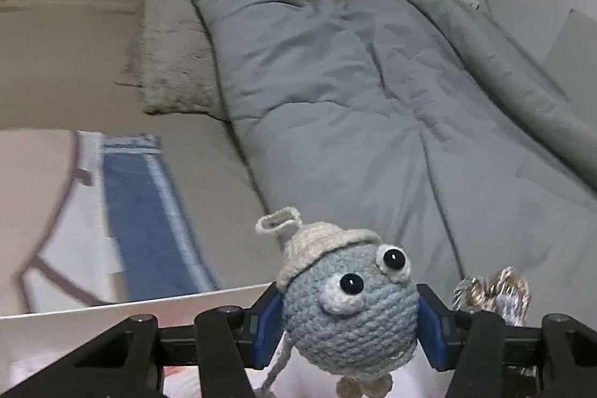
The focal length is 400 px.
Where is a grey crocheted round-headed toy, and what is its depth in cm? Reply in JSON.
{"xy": [349, 305], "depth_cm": 11.1}
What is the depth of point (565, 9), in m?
0.700
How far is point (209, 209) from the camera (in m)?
0.425
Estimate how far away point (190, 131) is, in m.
0.544
